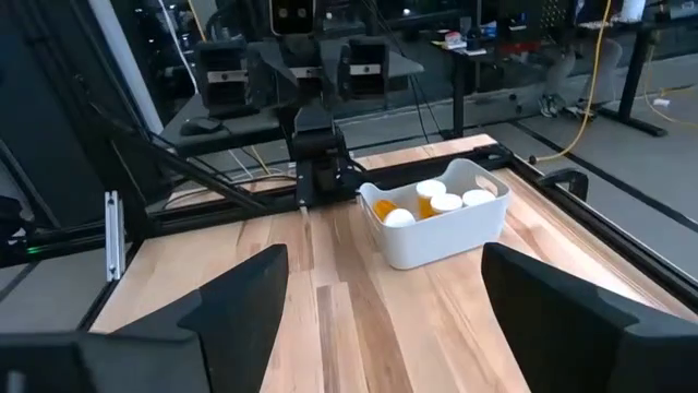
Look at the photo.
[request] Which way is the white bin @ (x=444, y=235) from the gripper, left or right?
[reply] From what I can see, right.
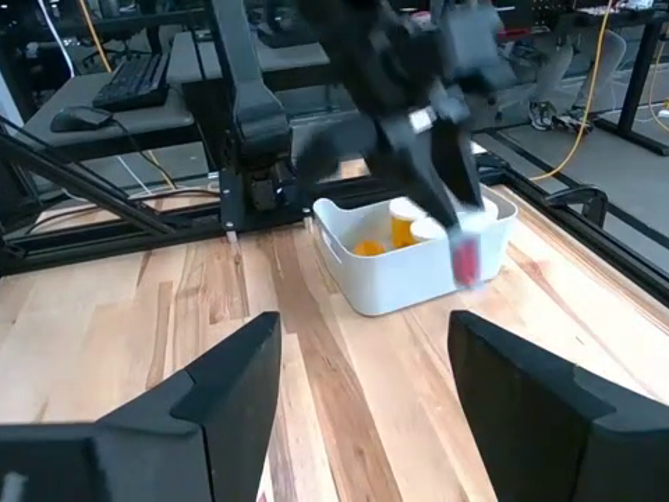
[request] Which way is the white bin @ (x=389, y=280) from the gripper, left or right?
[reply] From what I can see, right.
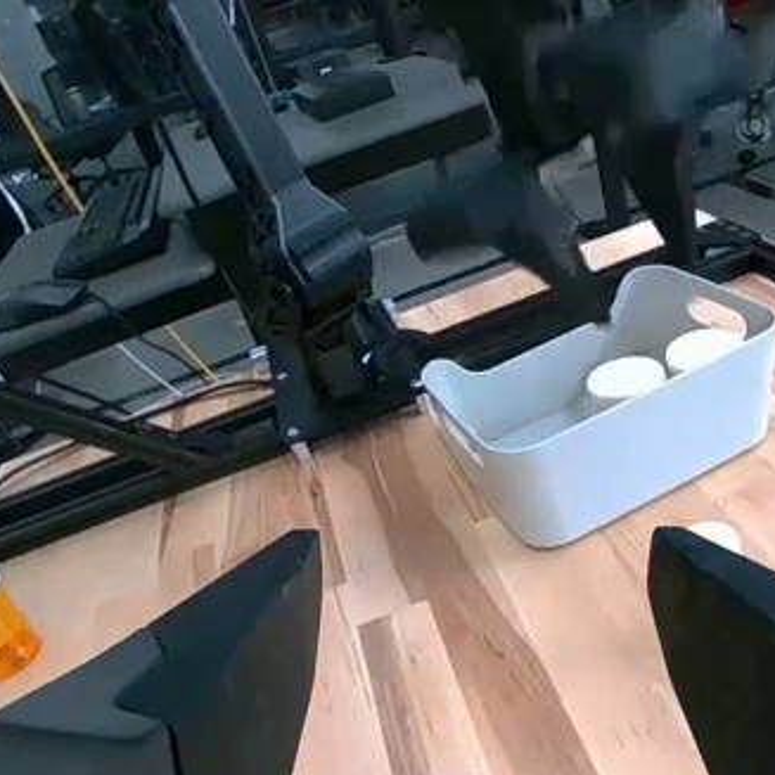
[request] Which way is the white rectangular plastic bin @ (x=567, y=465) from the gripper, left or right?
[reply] From what I can see, right.
